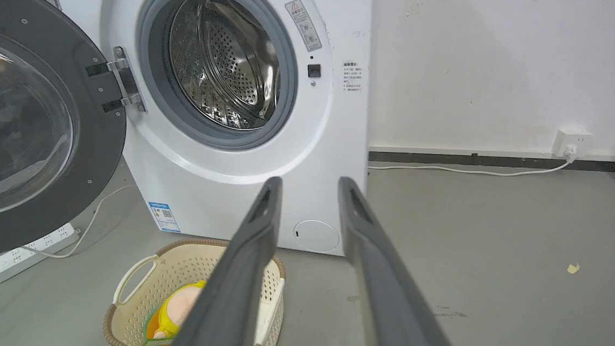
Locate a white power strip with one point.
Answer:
[28, 250]

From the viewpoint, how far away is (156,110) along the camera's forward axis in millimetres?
587

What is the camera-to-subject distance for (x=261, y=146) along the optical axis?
1.873 feet

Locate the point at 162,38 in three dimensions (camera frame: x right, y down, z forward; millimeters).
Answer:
(-301, -280, 535)

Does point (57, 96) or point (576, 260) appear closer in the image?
point (57, 96)

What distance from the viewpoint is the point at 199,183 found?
25.54 inches

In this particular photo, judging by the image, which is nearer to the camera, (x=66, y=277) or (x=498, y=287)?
(x=498, y=287)

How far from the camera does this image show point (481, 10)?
0.761m

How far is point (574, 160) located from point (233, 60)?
1228 millimetres

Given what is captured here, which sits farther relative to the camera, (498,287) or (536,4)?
(536,4)

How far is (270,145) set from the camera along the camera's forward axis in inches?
22.24

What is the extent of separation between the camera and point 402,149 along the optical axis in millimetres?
1047

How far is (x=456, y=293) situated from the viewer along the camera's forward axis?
603 mm

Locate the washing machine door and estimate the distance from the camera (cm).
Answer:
[24,134], 42.3 cm

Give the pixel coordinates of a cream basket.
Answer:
(131,285)

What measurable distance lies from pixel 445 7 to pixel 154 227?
114.2cm

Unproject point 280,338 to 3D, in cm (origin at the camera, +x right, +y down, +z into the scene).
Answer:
(-5.5, 34.3, 54.9)

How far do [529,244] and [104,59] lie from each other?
3.558 ft

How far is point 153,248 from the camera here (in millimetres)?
784

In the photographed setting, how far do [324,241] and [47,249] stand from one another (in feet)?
2.839
